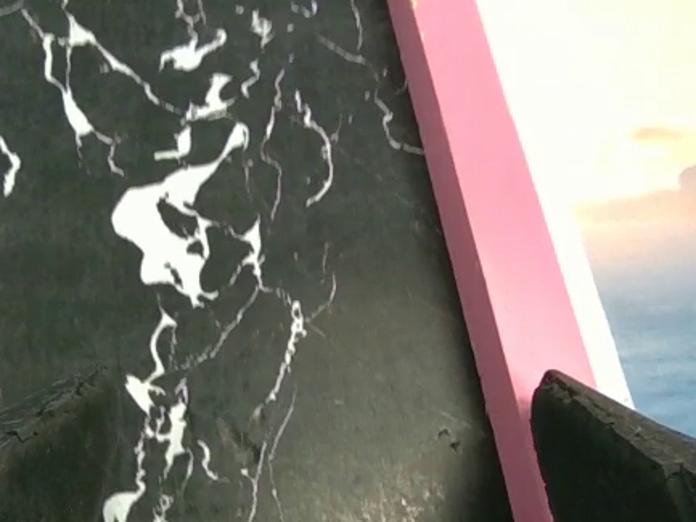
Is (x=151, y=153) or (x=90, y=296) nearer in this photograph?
(x=90, y=296)

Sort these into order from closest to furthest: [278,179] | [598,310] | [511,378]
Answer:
[511,378], [598,310], [278,179]

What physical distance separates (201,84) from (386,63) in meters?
0.06

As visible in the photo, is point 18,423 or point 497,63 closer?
point 18,423

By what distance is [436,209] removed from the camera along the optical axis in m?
0.20

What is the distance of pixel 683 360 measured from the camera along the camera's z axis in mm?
176

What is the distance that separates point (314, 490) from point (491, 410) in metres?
0.05

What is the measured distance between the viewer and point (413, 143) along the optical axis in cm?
21.1

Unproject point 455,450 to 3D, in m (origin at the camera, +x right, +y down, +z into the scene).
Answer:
(0.026, 0.046, 0.168)

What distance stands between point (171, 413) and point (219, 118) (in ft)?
0.29

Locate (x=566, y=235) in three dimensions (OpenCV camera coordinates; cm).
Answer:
(5.9, -0.7, 19.0)

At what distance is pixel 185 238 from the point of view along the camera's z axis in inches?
7.38

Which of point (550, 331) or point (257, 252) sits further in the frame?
point (257, 252)

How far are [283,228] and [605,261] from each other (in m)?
0.09

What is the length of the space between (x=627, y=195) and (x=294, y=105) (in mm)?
100

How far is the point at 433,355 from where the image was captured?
7.06 inches

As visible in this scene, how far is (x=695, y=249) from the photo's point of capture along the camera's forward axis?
0.629 ft

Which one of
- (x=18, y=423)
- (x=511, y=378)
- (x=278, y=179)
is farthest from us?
(x=278, y=179)

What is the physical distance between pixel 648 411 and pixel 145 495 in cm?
12.2

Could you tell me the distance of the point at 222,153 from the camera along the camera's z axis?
20.2 centimetres

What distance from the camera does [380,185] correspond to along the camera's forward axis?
202mm

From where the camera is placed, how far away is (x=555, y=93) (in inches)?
8.47

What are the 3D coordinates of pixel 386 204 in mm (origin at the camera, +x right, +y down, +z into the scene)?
(11, -16, 200)
